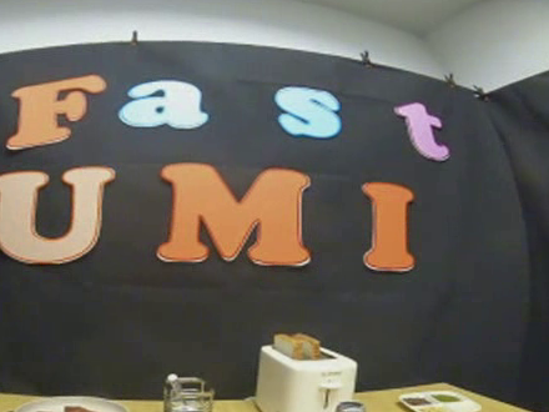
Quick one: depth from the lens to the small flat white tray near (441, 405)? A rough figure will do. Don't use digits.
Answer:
Twenty-eight inches
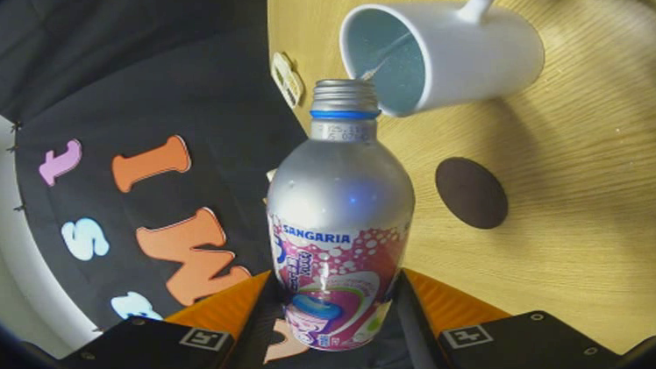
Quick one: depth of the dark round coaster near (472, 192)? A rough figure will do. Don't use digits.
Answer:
Eight inches
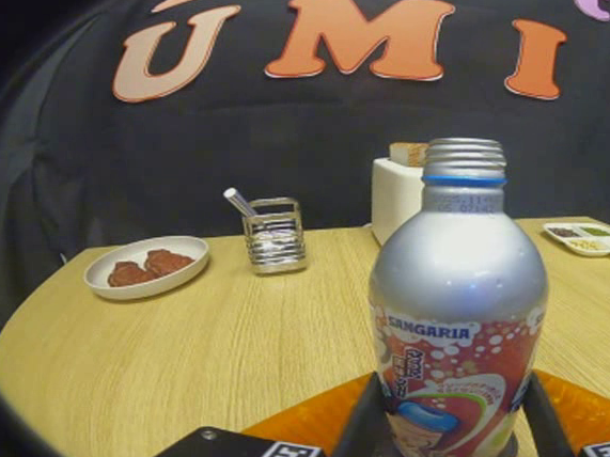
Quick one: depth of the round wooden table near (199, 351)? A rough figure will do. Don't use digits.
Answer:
Eleven inches
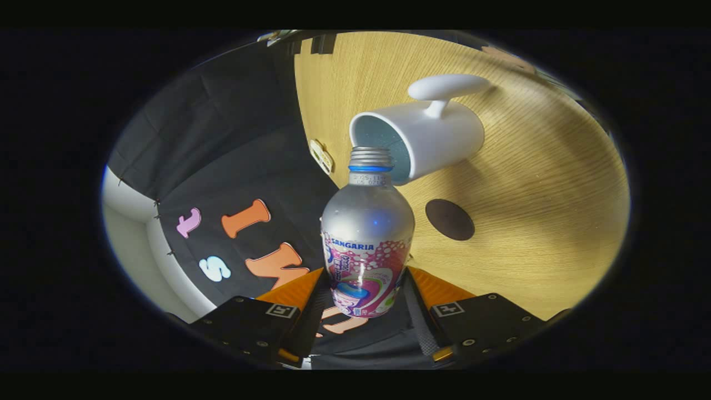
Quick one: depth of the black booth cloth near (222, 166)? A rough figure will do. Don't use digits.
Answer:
Twenty-three inches
